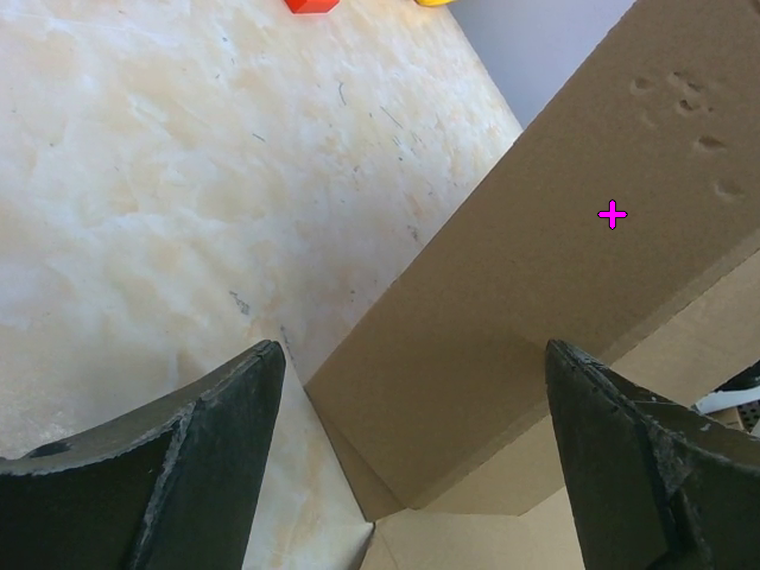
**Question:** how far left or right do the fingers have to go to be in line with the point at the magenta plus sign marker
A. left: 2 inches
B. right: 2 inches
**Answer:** B

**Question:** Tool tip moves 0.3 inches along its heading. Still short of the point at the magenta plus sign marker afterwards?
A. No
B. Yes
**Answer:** B

